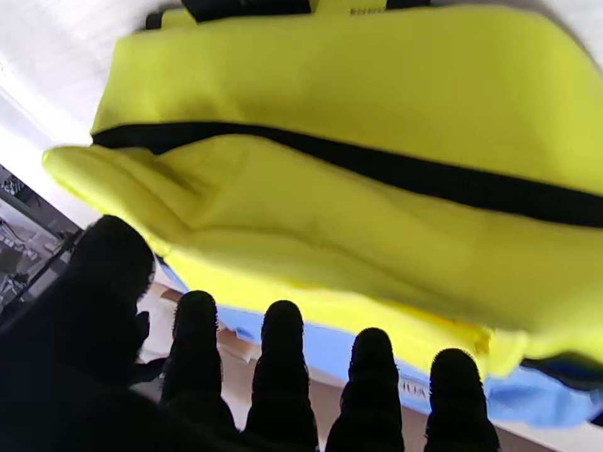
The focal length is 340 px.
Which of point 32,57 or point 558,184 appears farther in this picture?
point 32,57

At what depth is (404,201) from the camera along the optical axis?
0.400 ft

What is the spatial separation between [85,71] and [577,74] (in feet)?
1.007

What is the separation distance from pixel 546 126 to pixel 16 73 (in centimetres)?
42.8

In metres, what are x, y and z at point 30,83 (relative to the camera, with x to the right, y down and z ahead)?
(-0.265, -0.139, 0.329)

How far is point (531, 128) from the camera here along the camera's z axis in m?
0.111

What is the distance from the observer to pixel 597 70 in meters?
0.107

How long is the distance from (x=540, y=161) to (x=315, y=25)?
9.0cm

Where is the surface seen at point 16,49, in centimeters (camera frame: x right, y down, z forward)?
(-24.4, -15.1, 28.7)

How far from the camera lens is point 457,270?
11.8 cm

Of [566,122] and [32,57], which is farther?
[32,57]

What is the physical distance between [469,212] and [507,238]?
0.014 metres

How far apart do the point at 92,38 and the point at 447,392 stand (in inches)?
11.14

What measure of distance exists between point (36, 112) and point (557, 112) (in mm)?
481

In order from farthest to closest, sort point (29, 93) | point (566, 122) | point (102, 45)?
point (29, 93), point (102, 45), point (566, 122)

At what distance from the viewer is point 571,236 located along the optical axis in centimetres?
11.3

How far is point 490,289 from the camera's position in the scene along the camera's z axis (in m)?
0.114

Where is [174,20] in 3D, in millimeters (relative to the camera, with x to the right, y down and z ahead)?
(-60, -97, 161)

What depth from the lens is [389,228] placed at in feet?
0.400

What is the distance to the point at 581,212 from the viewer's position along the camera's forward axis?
113 mm

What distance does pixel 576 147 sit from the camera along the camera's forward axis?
0.362 ft

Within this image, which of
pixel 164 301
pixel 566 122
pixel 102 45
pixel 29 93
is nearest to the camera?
pixel 566 122

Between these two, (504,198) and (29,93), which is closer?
(504,198)
